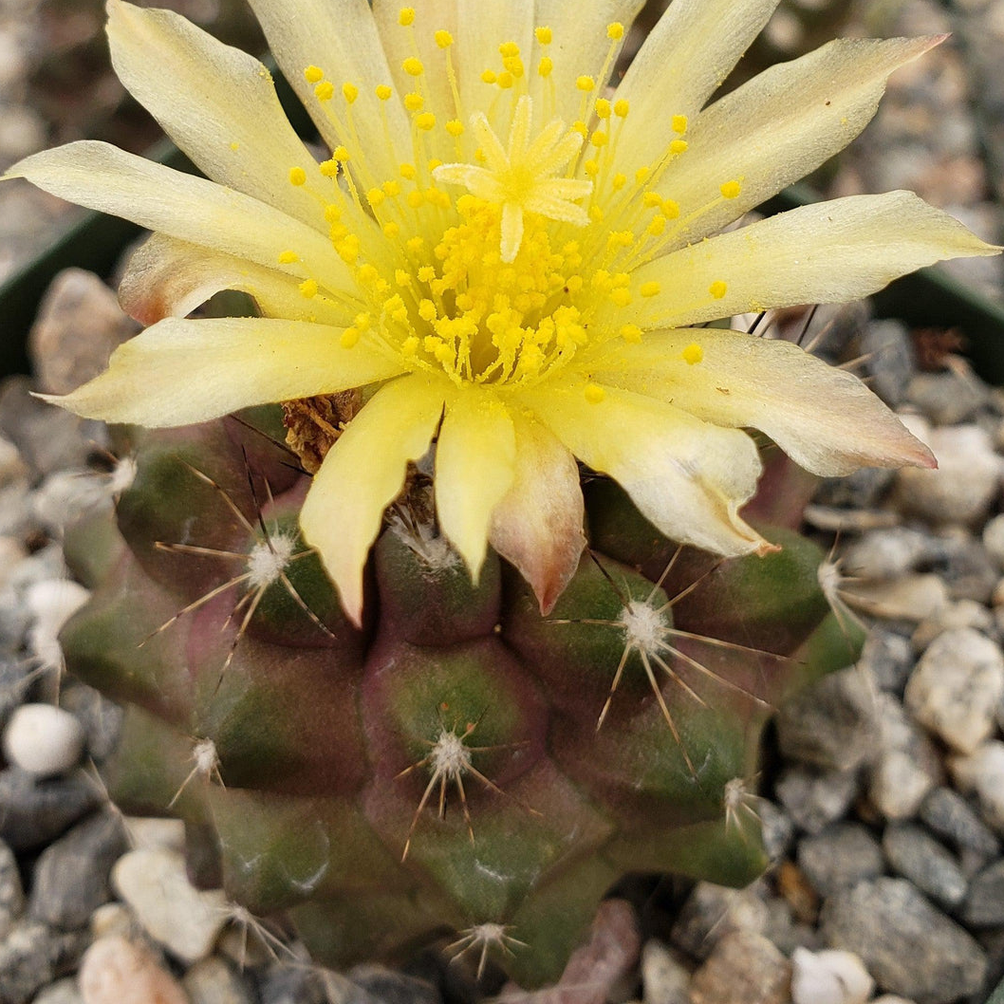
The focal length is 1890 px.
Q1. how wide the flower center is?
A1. 23mm

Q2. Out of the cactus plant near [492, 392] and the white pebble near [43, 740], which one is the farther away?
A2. The white pebble

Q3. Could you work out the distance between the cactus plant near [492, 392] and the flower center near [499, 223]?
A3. 9mm

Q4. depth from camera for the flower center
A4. 94mm

